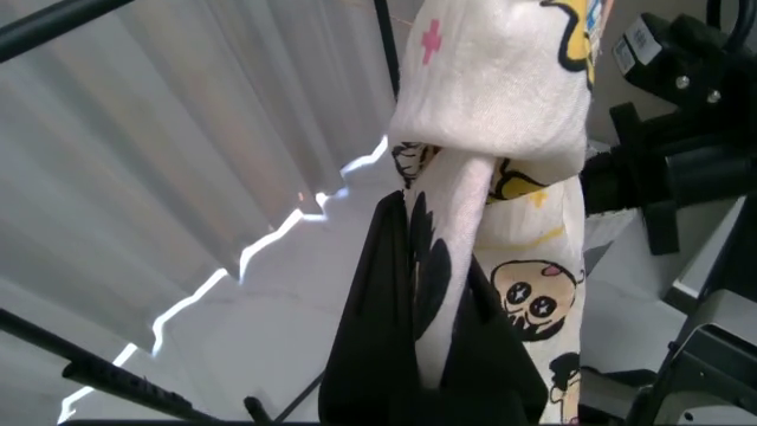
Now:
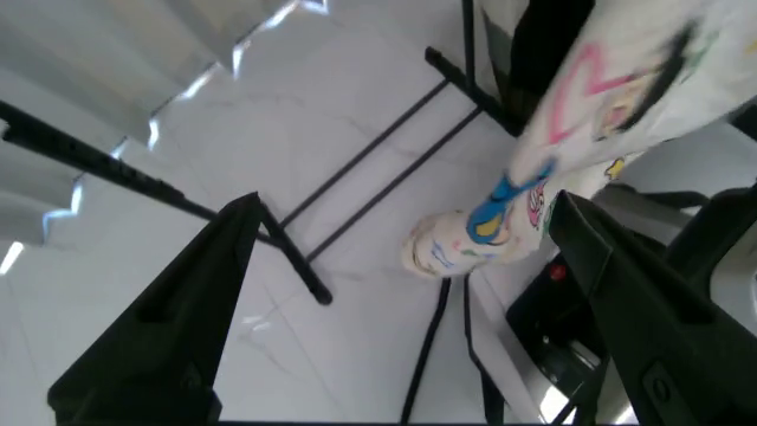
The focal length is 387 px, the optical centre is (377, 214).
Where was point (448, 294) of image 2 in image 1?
out of view
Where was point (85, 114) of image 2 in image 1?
[98, 326]
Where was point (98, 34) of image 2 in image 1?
[127, 257]
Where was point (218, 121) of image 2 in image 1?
[220, 322]
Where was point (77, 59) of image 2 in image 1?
[104, 279]
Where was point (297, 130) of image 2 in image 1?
[295, 328]
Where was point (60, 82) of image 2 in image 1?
[85, 300]
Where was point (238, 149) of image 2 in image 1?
[238, 350]
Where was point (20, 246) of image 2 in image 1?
out of view
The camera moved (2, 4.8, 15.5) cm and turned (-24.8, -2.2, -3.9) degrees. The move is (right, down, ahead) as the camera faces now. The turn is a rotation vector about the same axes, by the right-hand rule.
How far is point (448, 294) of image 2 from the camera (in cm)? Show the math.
Match in image 1: out of view, so can't triangulate
Depth by eye: about 100.1 cm
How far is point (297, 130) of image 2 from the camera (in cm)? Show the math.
Match in image 1: (295, 328)
Lens distortion: small
Without the rotation = (295, 328) rotated by (24.8, 2.2, 3.9) degrees = (311, 152)
Parallax in y = 152 - 130 = 22 px
Pixels from centre = 152 - 214 = -62 px
Depth = (focal length * move down - pixels from centre * move ahead) / parallax = (387 * 4.8 - (-62) * 15.5) / 22 = (1857.6 - (-961)) / 22 = 2818.6 / 22 = 128.1 cm
